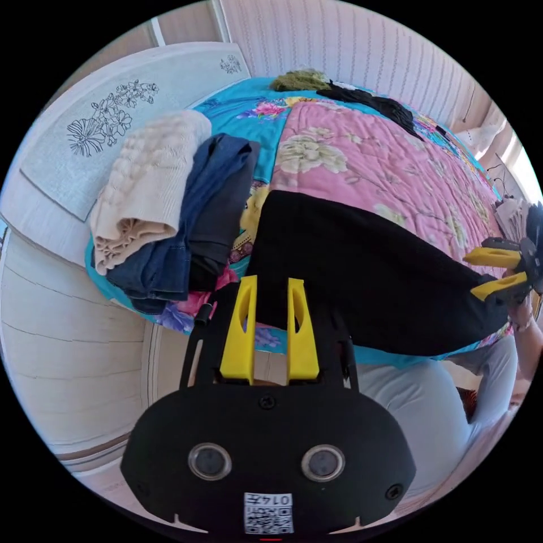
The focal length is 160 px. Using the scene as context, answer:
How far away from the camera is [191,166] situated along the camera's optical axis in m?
0.167

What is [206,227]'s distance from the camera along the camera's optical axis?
0.260 m

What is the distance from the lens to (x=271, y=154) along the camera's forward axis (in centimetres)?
36.4

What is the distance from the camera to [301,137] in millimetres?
381

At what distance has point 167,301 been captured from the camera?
0.274m

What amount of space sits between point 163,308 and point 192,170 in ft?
0.792

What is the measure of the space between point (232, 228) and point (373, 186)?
0.323 meters

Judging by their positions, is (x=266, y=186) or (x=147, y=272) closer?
(x=147, y=272)

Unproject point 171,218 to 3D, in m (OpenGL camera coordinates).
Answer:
(-0.109, 0.064, -0.144)

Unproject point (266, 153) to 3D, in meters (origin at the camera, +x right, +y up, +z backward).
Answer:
(-0.020, 0.352, -0.370)

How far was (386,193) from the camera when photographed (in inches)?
10.92

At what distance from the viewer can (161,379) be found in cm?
88.8

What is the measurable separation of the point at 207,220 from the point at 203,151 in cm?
12.0

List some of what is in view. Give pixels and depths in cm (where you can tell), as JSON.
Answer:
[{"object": "black long pants", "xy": [367, 271]}, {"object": "white headboard", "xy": [113, 130]}, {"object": "pink floral quilt", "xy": [367, 164], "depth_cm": 32.6}]

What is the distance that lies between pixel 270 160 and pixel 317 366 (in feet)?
1.465

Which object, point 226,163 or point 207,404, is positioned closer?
point 207,404

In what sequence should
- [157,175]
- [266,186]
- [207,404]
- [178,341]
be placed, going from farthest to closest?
[178,341] > [266,186] > [157,175] > [207,404]

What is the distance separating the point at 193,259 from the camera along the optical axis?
9.96 inches
